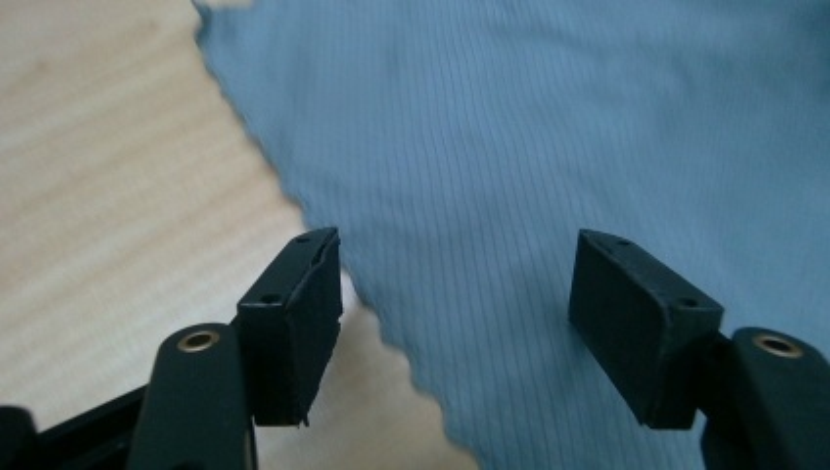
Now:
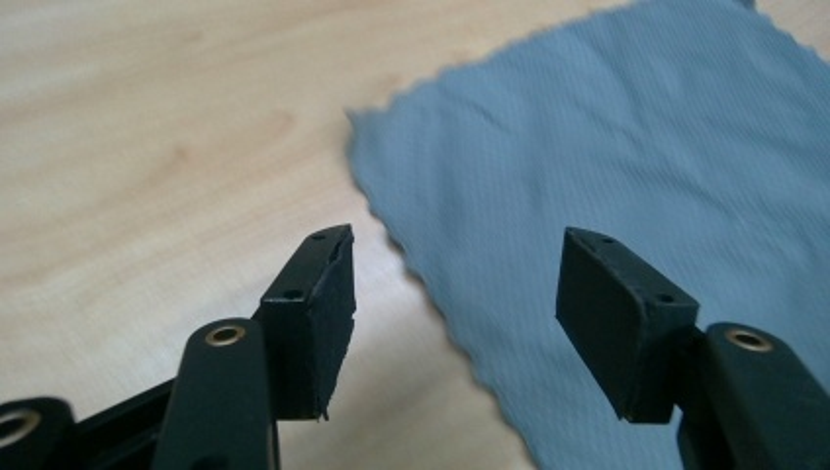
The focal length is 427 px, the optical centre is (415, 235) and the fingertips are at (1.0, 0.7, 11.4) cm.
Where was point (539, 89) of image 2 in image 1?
out of view
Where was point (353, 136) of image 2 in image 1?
[200, 24]
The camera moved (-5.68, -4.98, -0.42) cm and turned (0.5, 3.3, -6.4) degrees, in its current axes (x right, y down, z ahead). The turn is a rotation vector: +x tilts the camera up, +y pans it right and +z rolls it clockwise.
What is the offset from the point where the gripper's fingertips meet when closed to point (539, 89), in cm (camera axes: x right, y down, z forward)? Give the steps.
Same point in image 1: out of view, so can't triangulate
Estimated depth ≈ 19.1 cm
Right of the camera = (x - centre x) × depth / focal length = (539 - 415) × 19.1 / 427 = 5.5 cm
Down from the camera = (y - centre y) × depth / focal length = (89 - 235) × 19.1 / 427 = -6.5 cm
Offset = (right, down, depth) - fingertips = (5.5, -6.5, 19.1) - (1.0, 0.7, 11.4) = (4.5, -7.2, 7.7) cm
Would closing now pinch that exact spot? no
